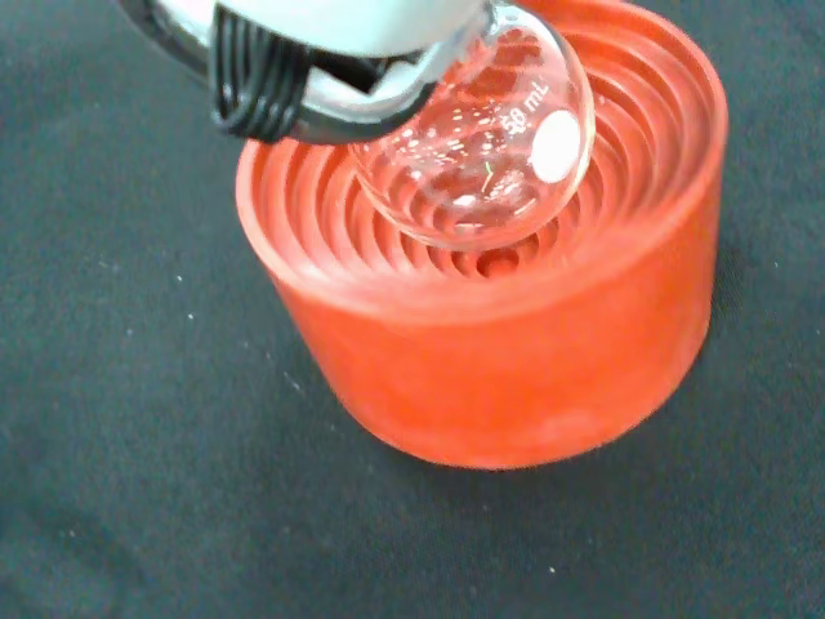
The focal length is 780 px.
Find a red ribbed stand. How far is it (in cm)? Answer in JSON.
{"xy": [514, 348], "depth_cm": 13.0}
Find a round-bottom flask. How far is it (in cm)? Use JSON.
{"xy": [482, 147], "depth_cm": 14.3}
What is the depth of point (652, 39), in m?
0.160
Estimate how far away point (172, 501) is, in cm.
17.4
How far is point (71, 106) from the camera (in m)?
0.280
